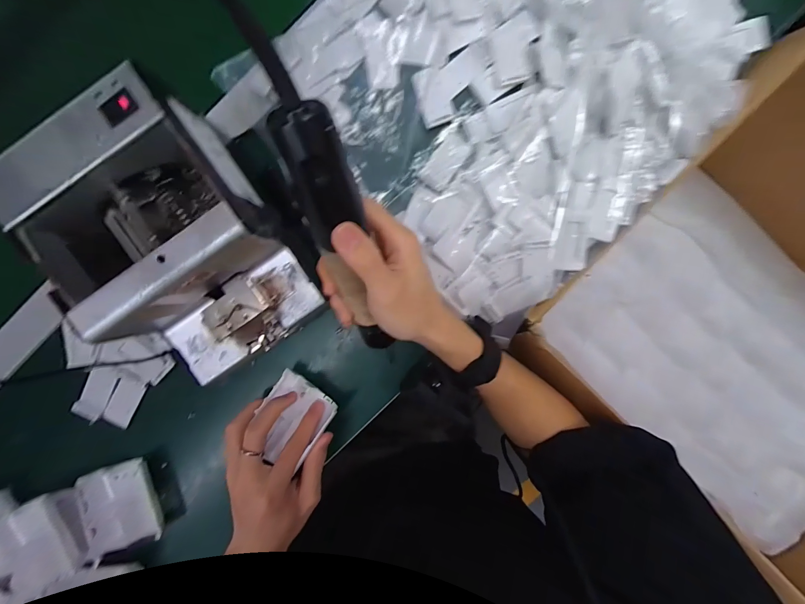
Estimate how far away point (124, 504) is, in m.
0.342
